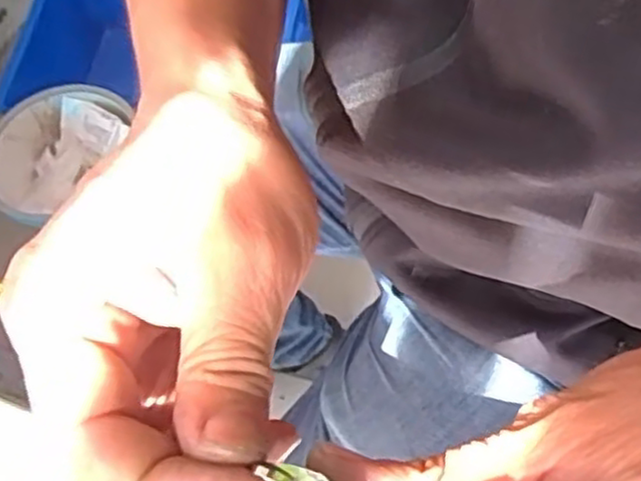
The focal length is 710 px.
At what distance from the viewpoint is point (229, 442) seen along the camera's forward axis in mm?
152

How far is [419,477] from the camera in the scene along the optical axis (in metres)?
0.140

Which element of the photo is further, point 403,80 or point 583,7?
point 403,80

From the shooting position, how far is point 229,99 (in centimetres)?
20.7

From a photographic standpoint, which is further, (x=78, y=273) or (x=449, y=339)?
(x=449, y=339)

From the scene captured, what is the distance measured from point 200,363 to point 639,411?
98mm

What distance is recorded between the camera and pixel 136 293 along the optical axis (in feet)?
0.576

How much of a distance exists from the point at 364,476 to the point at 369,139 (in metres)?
0.144

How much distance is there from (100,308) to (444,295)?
24.1 centimetres

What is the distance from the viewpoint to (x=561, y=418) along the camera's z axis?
0.138 metres

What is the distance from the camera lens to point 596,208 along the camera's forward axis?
0.211 metres

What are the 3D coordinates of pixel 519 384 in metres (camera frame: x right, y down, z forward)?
(0.118, 0.085, 0.395)

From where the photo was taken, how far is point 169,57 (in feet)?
0.726

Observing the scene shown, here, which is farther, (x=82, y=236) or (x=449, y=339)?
(x=449, y=339)

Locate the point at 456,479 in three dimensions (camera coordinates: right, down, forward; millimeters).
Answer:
(28, 49, 139)

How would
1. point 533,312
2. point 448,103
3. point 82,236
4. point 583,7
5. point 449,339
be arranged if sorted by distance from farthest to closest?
point 449,339 → point 533,312 → point 448,103 → point 82,236 → point 583,7

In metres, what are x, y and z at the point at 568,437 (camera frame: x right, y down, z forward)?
(0.050, 0.040, 0.134)

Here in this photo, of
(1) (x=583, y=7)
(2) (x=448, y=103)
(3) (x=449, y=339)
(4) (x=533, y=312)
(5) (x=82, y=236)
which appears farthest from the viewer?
(3) (x=449, y=339)

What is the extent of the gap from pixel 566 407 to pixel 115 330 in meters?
0.103

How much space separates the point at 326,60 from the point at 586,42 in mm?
144

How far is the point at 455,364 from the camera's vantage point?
402 mm

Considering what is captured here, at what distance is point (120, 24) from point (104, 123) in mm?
429

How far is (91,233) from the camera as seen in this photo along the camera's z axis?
0.179 meters
